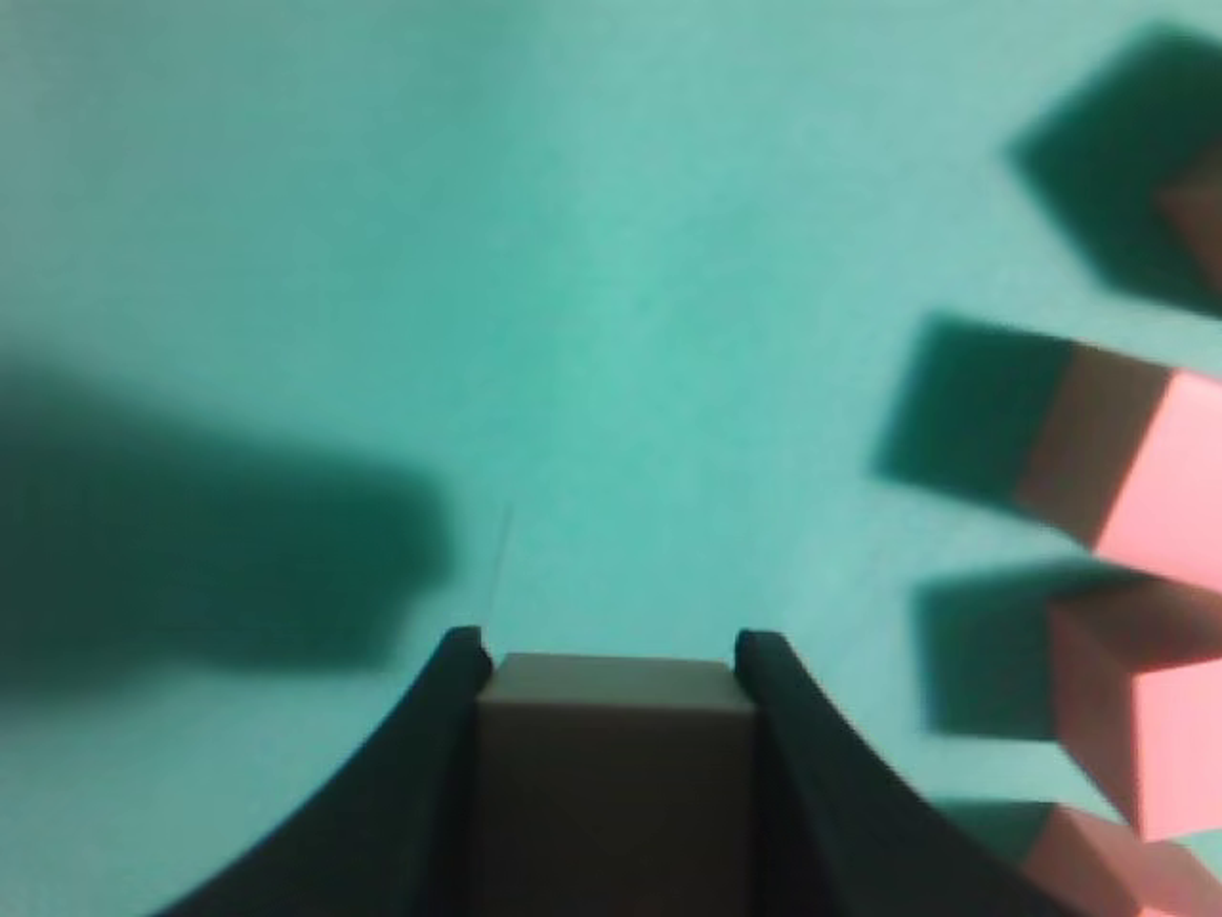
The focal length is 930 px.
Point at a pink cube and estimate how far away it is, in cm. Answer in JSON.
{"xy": [1127, 457], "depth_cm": 14.1}
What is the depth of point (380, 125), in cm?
15.7
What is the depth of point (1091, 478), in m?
0.148
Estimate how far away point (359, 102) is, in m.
0.156
